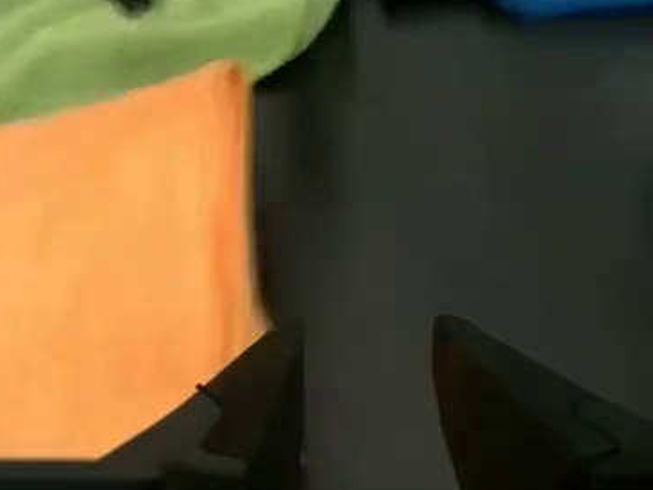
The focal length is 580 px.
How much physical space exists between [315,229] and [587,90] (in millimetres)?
141

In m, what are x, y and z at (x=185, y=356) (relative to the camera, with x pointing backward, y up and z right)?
(-0.169, -0.033, -0.042)

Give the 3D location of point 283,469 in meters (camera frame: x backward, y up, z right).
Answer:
(-0.078, -0.030, -0.006)

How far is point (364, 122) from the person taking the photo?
255mm

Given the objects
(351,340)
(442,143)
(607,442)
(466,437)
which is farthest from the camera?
(442,143)

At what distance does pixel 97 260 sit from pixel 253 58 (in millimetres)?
139

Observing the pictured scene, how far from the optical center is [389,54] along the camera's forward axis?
28.8 centimetres

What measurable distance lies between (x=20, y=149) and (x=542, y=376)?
0.685ft

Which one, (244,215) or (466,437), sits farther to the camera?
(244,215)

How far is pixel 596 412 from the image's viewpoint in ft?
0.226

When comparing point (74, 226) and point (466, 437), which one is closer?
point (466, 437)

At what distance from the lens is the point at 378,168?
0.770 feet

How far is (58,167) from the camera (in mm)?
211

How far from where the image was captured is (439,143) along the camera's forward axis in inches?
9.51

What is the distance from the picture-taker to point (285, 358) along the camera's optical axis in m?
0.085

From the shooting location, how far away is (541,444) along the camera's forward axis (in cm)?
6.6

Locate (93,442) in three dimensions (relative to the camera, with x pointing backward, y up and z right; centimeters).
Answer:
(-16.4, -5.6, -6.7)

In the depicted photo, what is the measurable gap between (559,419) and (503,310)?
0.123m

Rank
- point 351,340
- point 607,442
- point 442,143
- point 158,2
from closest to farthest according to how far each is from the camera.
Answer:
point 607,442
point 351,340
point 442,143
point 158,2

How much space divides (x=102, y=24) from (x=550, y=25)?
0.228 m

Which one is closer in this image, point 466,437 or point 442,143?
point 466,437

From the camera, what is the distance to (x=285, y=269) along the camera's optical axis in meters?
0.205
